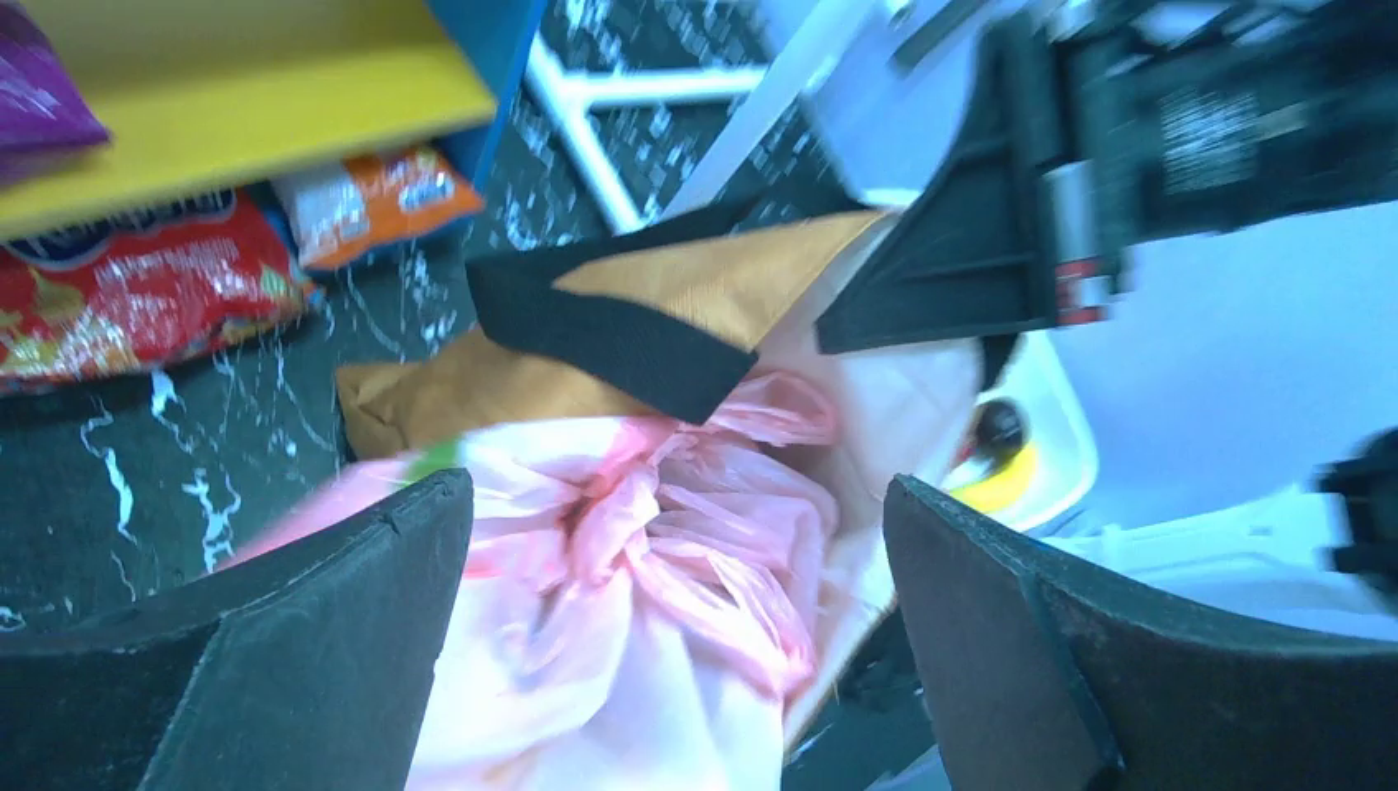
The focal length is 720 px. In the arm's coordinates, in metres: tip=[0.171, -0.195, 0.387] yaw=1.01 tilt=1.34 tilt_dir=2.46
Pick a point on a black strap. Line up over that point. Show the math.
Black strap: at (648, 353)
Spot straight below the gripper: (421, 651)
Gap right in the image ~ 0.032 m
Gap up in the image ~ 0.086 m
Image right, in the arm's axes = (cos(yaw), sin(yaw)) = (cos(1.01), sin(1.01)) = (0.532, 0.847)
Image up, in the arm's axes = (-sin(yaw), cos(yaw)) = (-0.847, 0.532)
Move = gap right * image right + gap up * image up = 0.032 * (0.532, 0.847) + 0.086 * (-0.847, 0.532) = (-0.056, 0.073) m
New position = tip + move = (0.171, -0.195) + (-0.056, 0.073) = (0.115, -0.122) m
Length of the move = sqrt((-0.056)**2 + 0.073**2) = 0.092 m
Lined up before the move (within 0.02 m)? 0.092 >= 0.02, so no
